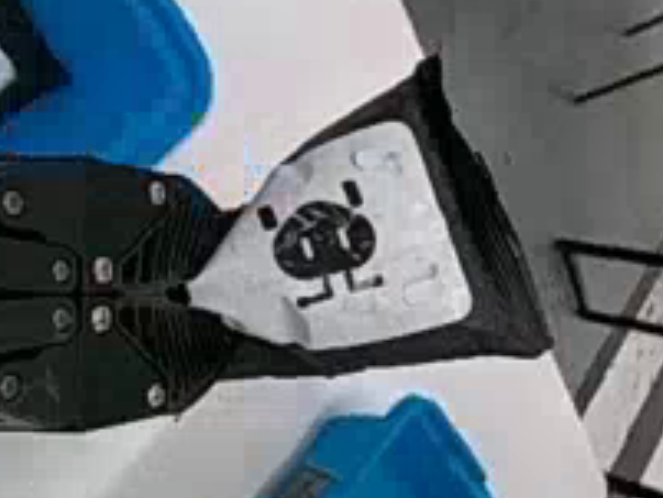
| less depth (point (374,476) vs point (592,159)) | Point (374,476) |
| point (565,324) vs point (334,77) closest | Point (334,77) |
| camera depth of point (568,41) | 2012mm |
| depth at point (427,466) | 489mm |
